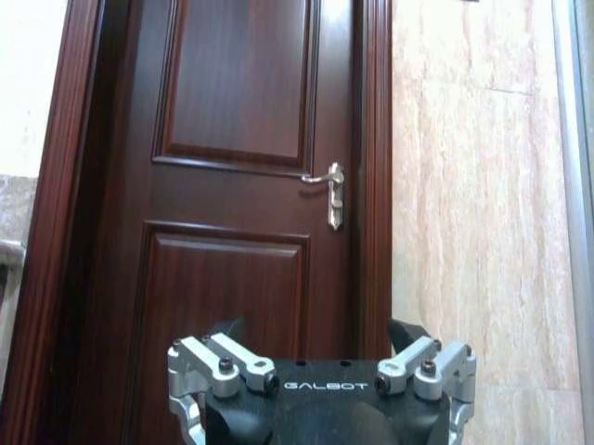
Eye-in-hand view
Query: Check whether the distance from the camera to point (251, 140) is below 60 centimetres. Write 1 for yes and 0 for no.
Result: 0
